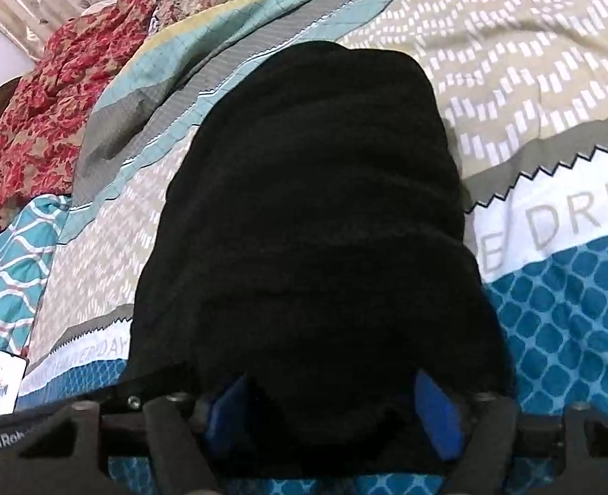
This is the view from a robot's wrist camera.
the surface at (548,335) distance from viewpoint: 140 millimetres
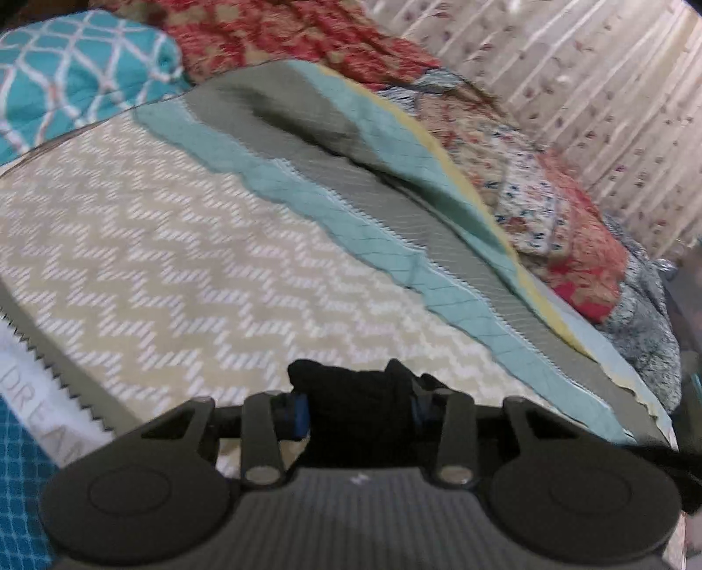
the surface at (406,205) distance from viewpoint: 475 millimetres
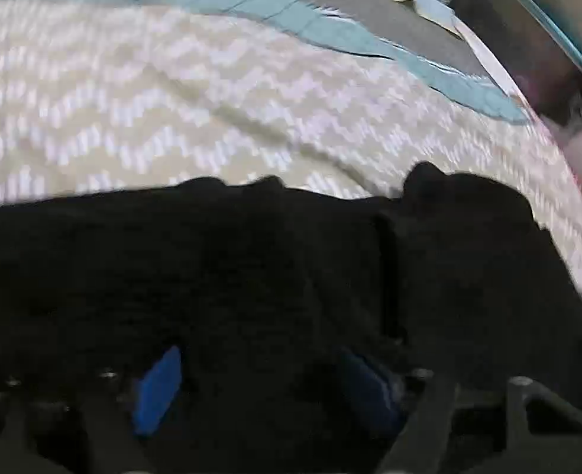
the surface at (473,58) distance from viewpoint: 631 millimetres
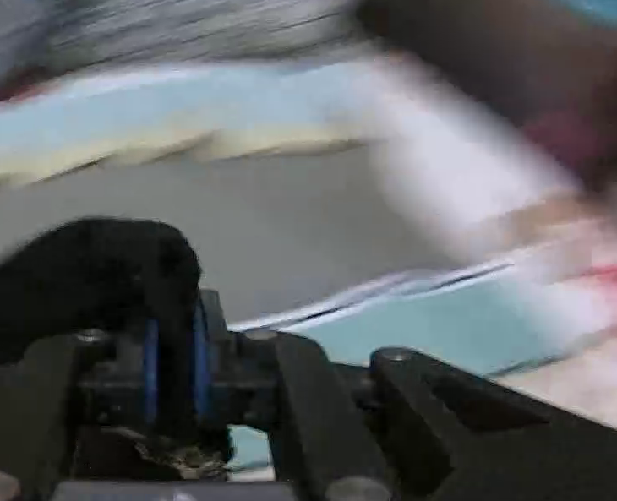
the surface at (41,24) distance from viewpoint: 477 millimetres
